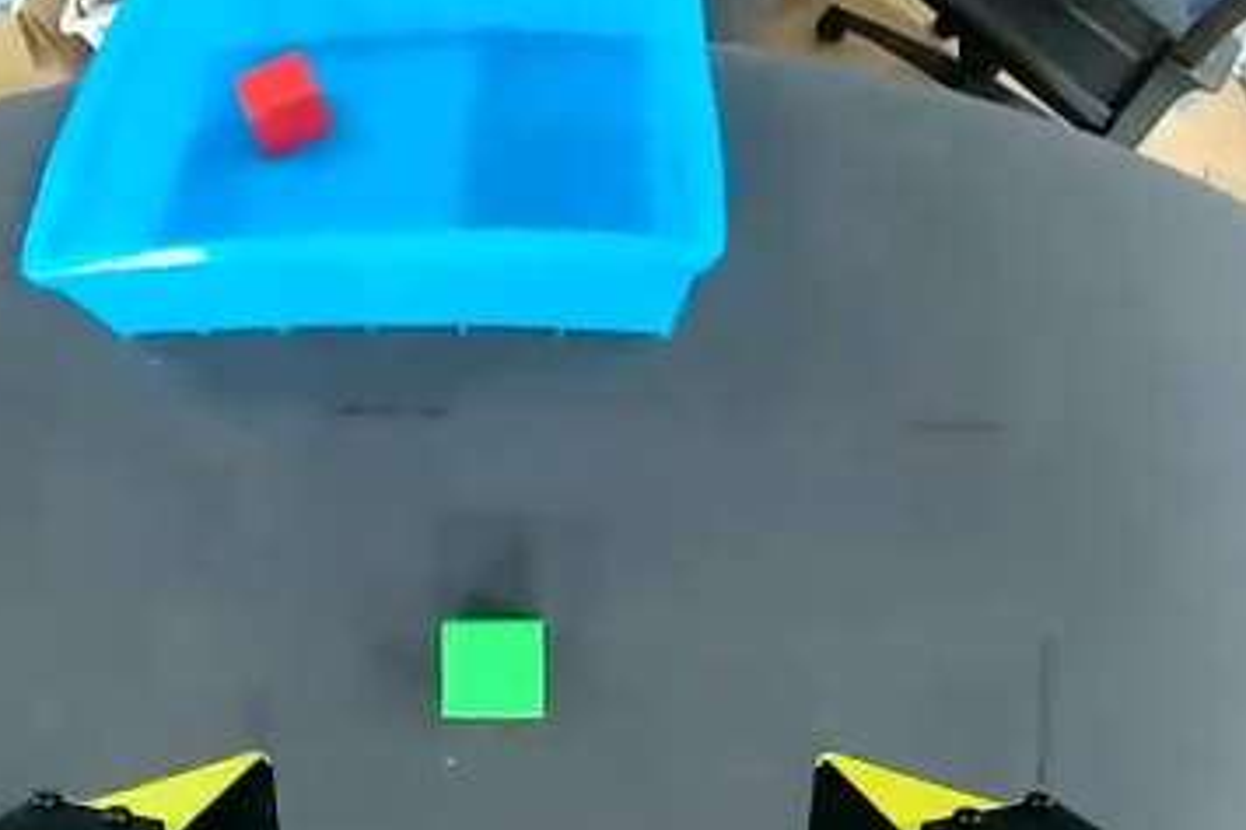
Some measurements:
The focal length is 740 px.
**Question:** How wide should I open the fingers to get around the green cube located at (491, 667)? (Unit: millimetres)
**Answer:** Just about 32 mm.

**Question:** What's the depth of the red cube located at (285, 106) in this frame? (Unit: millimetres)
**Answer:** Looks like 239 mm.

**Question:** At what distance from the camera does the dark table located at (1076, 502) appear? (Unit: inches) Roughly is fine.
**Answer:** Roughly 10 in.

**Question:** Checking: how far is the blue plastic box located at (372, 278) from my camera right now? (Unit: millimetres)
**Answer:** The depth is 210 mm.

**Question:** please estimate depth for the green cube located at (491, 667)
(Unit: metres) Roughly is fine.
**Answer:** Approximately 0.21 m.

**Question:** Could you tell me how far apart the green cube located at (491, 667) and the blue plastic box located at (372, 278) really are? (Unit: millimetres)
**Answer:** Somewhere around 121 mm.

